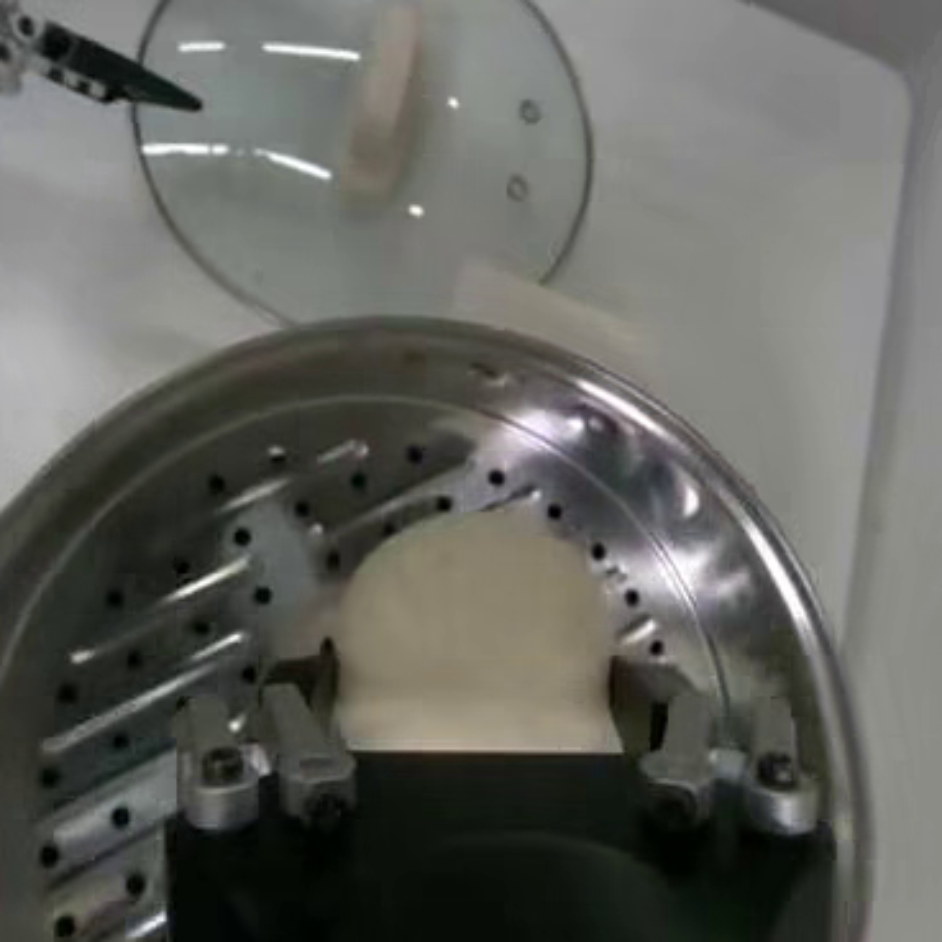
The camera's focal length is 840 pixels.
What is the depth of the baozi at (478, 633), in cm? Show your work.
Physical size ≈ 7.6 cm
Edge pixels: (337, 642), (613, 625)
Size in the image = √((613 − 337)² + (642 − 625)²) = 277 px
Depth = focal length × physical size ÷ size in the image = 840 × 7.6 ÷ 277 = 23.0 cm
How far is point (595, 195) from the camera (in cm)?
54.0
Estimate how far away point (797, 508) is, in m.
0.533
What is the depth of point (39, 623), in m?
0.284
